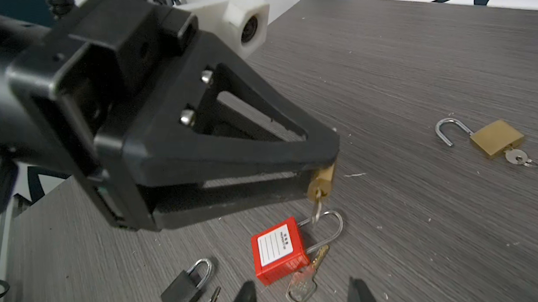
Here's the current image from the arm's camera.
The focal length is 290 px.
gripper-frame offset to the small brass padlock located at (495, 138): 0.182m right / 0.044m down / 0.177m forward
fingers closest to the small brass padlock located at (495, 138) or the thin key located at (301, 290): the thin key
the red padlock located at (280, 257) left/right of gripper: left
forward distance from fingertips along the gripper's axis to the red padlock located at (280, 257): 0.117m
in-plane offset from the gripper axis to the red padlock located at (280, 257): 0.018m left / 0.120m down
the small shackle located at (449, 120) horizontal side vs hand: right
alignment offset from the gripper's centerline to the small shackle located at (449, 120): 0.160m right / 0.048m down
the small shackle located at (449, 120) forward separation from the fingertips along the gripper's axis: 0.222m
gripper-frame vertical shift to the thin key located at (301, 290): 0.139m down
